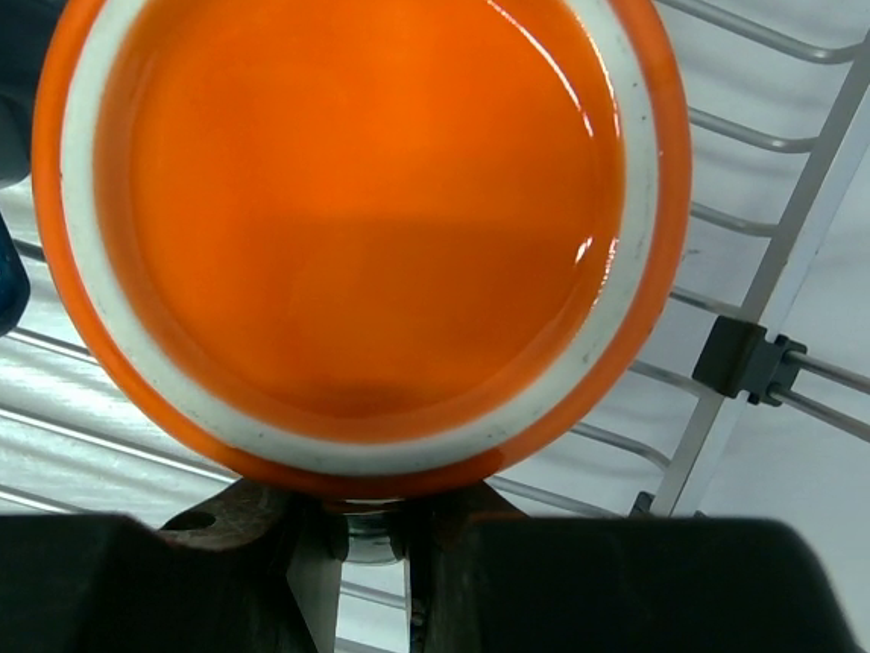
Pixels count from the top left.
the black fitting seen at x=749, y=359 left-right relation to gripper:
right
